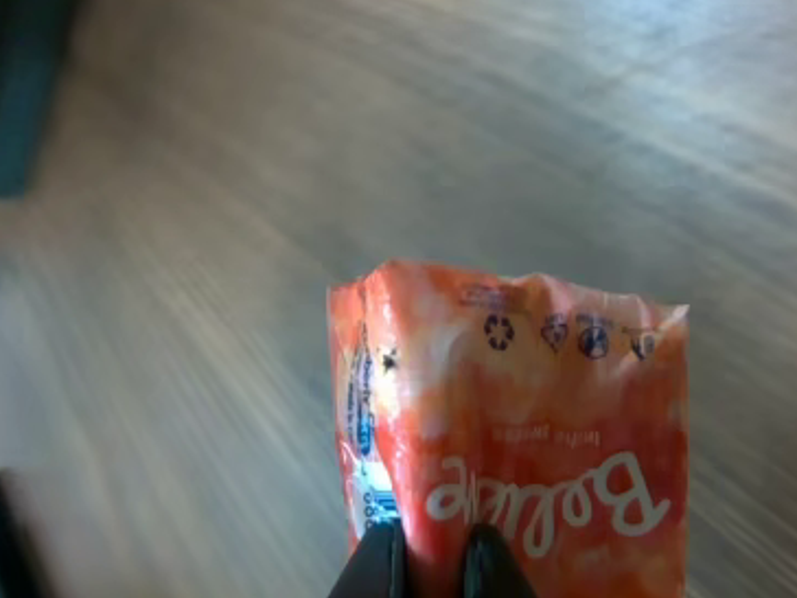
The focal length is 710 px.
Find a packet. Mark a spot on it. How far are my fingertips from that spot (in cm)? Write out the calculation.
Where the fingertips would meet: pixel (436, 558), depth ≈ 9.5 cm
Packet: pixel (511, 377), depth ≈ 9.2 cm
Ahead = object depth - fingertip depth = 9.2 - 9.5 = -0.3 cm
Right of the fingertips ≈ 1.0 cm
Down from the fingertips ≈ -2.5 cm
Total distance = sqrt(ahead^2 + right^2 + down^2) = sqrt((-0.3)^2 + 1.0^2 + (-2.5)^2) = 2.7 cm
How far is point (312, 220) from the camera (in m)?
0.248
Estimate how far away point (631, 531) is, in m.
0.099
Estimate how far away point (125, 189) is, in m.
0.346
